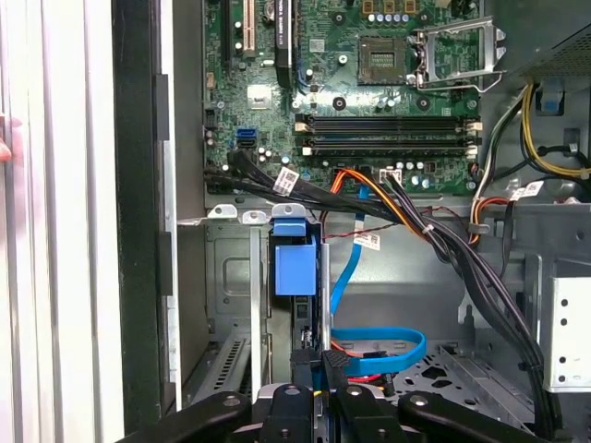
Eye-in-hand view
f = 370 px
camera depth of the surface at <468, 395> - 27cm
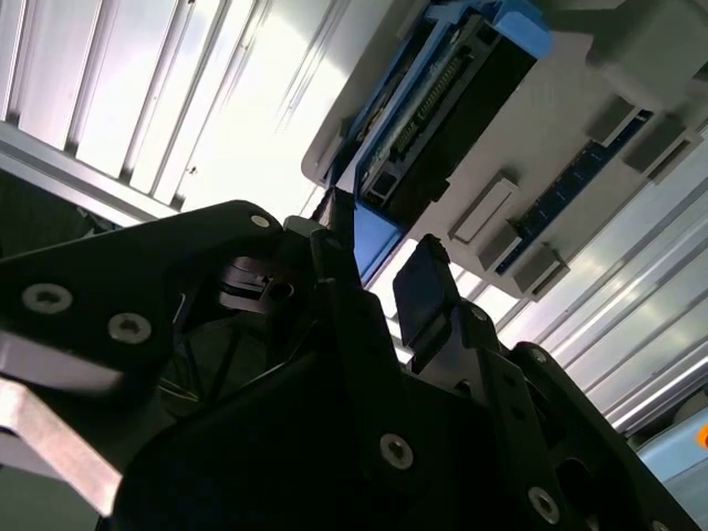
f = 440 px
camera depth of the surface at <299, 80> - 28cm
